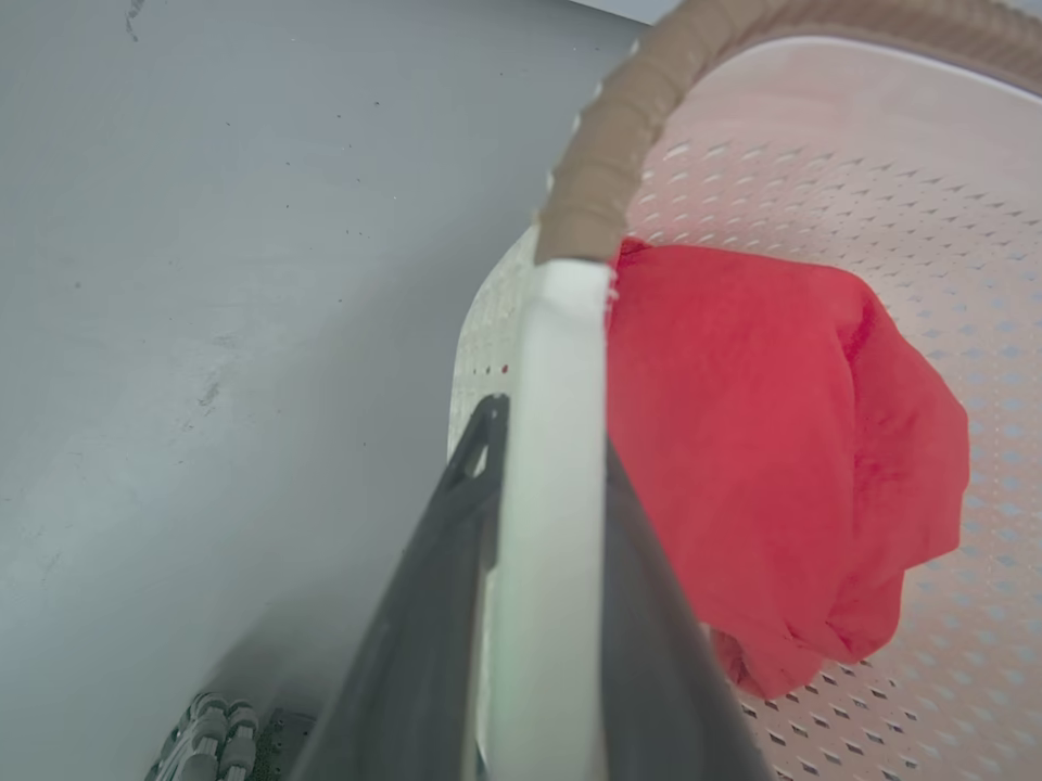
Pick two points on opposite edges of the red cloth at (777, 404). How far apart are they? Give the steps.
Actual span ≈ 19.5 cm
Edge pixels: (702, 248), (890, 638)
Apparent span = √((890 - 702)² + (638 - 248)²) = 433 px
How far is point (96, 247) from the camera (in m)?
0.227
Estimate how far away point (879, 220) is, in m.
0.221
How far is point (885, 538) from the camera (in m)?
0.225
